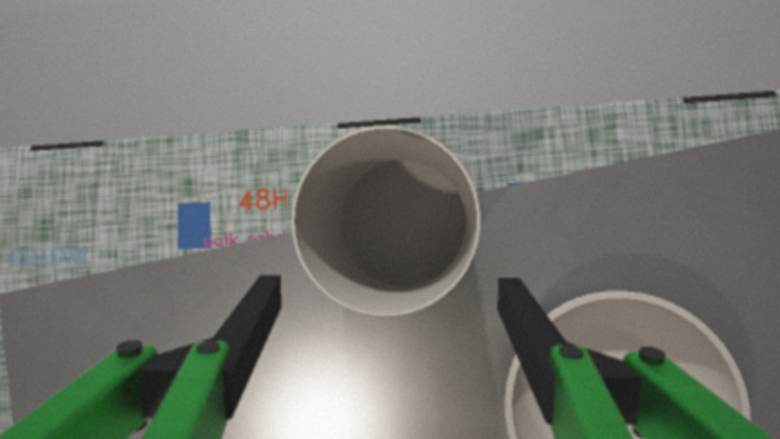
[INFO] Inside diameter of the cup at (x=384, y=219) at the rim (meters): 0.076 m
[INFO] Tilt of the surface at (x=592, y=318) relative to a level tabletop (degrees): 45°
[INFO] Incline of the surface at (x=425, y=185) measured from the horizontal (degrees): 0°
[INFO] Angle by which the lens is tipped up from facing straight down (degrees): 6°
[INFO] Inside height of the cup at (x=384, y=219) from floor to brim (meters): 0.105 m
